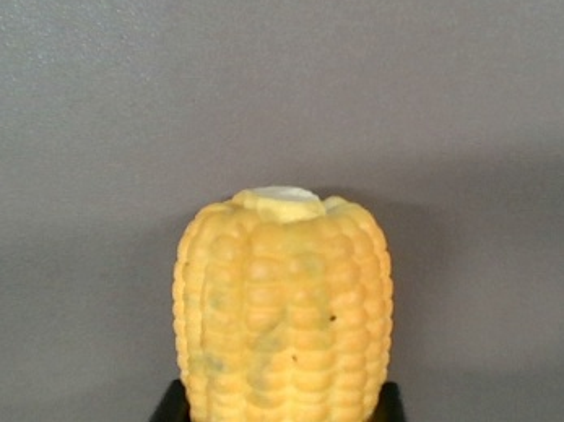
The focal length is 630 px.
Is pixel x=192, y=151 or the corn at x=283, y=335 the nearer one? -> the corn at x=283, y=335
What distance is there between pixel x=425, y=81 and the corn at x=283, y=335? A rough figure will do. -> 74 millimetres
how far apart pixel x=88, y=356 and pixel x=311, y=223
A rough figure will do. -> 85 millimetres
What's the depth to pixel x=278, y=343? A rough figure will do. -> 128 millimetres
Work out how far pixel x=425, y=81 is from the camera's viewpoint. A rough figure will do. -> 156 millimetres
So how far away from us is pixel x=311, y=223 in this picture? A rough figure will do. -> 132 millimetres
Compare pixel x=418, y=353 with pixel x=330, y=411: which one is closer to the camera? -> pixel x=330, y=411
